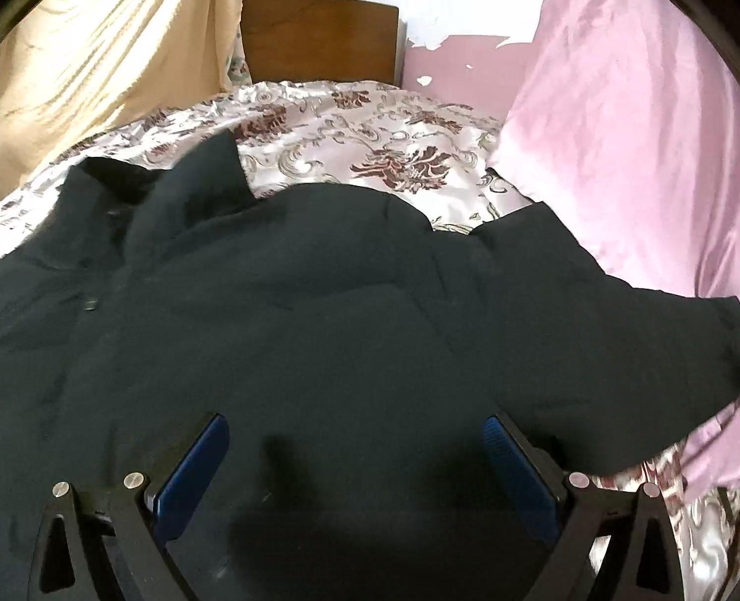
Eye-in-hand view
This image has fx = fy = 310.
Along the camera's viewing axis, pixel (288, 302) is 7 in out.
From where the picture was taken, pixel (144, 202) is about 9 in away.
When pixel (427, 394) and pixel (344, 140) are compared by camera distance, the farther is pixel (344, 140).
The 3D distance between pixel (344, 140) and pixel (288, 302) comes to 15 in.
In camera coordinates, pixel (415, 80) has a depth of 47 in.
